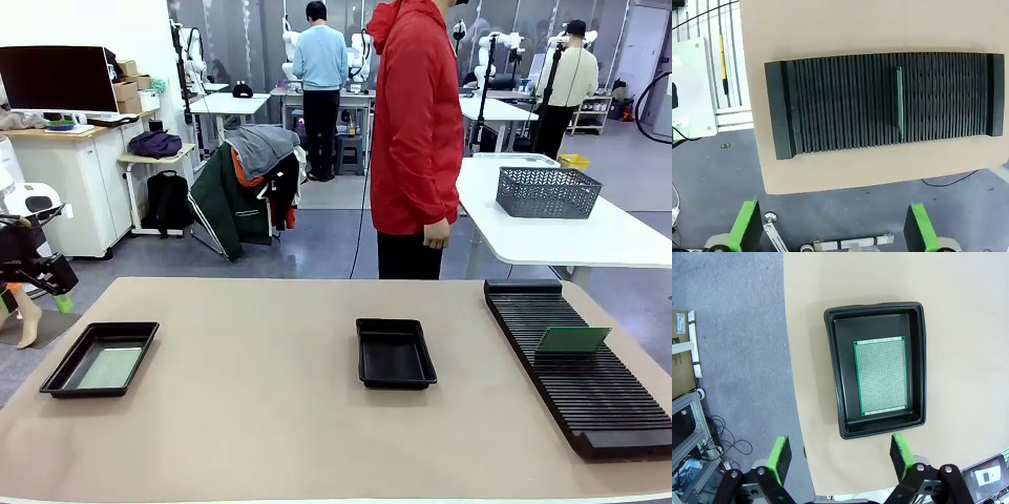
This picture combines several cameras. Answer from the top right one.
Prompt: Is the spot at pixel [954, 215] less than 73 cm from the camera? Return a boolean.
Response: false

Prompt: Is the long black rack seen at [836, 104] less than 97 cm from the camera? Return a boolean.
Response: true

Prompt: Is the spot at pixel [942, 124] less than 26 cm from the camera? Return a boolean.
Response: false

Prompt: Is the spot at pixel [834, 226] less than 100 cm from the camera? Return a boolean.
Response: false

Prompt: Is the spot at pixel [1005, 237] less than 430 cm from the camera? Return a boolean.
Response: true

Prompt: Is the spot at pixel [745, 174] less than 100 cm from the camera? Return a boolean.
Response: false

